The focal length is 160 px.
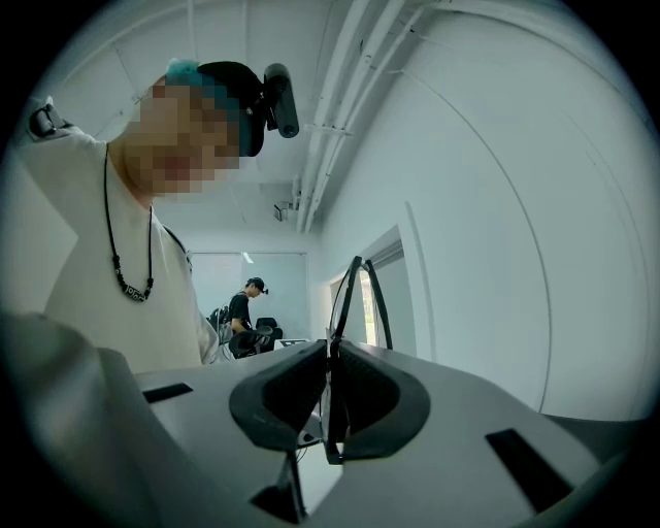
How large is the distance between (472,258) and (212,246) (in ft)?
11.671

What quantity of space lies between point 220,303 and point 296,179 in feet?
8.419

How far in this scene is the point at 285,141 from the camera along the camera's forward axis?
5.876ft

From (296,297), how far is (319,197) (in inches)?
69.54

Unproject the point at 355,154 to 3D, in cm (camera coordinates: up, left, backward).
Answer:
(125.2, -27.0, -154.4)

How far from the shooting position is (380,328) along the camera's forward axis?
1.283 meters

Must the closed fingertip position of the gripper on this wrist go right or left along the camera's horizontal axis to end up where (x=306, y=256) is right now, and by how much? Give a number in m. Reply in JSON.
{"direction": "left", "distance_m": 0.478}

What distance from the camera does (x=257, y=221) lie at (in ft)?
9.574

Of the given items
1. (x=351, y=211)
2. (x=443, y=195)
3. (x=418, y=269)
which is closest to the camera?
(x=443, y=195)

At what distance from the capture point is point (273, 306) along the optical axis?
2.647 meters

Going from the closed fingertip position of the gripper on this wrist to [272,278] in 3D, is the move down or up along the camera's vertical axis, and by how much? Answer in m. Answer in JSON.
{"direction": "down", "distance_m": 0.229}

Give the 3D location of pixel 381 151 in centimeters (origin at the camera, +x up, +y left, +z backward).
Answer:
(90.1, -39.5, -104.8)

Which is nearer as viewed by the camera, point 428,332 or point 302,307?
point 428,332

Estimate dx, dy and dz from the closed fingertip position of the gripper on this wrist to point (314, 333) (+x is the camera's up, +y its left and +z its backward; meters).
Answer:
(-1.194, 0.306, -2.519)

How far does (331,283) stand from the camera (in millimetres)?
2632

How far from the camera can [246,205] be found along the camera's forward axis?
9.525ft

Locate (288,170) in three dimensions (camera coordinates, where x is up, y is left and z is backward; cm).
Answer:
(159.4, 73.9, -236.8)

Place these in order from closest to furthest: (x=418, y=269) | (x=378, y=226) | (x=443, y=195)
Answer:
1. (x=443, y=195)
2. (x=418, y=269)
3. (x=378, y=226)

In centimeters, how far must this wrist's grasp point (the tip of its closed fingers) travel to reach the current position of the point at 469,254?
64.8

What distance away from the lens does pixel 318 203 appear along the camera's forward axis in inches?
89.65

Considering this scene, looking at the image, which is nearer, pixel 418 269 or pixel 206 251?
pixel 418 269

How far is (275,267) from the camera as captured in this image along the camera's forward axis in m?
2.855

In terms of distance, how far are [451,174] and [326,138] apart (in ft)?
4.761

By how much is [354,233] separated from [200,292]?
2.966 m

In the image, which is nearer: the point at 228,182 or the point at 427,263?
the point at 427,263

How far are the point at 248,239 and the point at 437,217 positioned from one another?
3.058 metres

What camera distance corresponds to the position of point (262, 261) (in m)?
2.823
